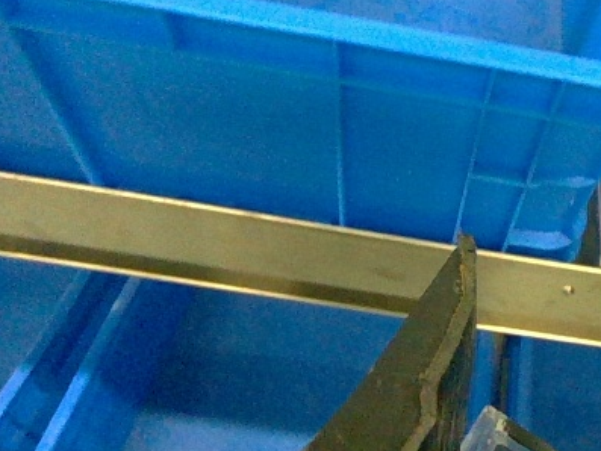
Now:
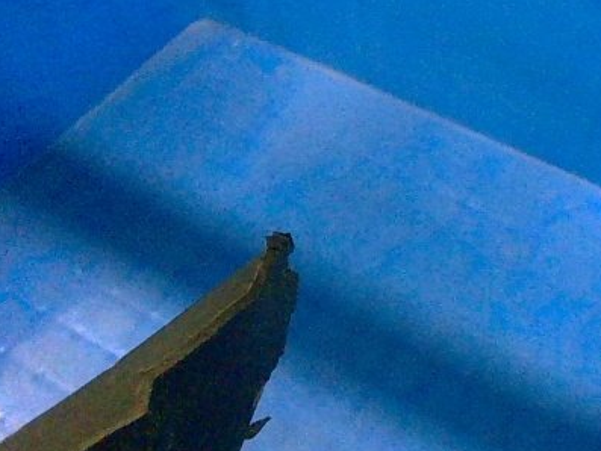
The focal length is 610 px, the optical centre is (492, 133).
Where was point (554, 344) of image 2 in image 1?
[436, 25]
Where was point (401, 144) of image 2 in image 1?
out of view
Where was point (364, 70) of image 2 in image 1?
out of view
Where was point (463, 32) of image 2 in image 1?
out of view
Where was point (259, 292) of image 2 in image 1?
on the gripper
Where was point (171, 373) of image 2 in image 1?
on the gripper
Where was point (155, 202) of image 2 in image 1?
out of view
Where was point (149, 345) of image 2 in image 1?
on the gripper
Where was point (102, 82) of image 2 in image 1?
out of view
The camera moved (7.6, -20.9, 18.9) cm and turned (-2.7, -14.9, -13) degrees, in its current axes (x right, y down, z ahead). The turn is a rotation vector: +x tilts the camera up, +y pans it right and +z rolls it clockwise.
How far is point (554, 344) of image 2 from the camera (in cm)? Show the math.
Match in image 1: (436, 25)
Lens distortion: small
Corrected for the turn = (436, 25) rotated by (2.7, 14.9, 13) degrees = (625, 1)
Disparity in y = 1 - 344 = -343 px
Pixels from centre = 1 - 133 = -132 px
Depth = (focal length * move down - pixels from centre * move ahead) / disparity = (610 * (-20.9) - (-132) * 18.9) / (-343) = (-12749 - (-2494.8)) / (-343) = -10254.2 / (-343) = 29.9 cm
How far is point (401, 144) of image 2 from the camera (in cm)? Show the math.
Match in image 1: out of view, so can't triangulate
Depth by eye ~ 35.2 cm
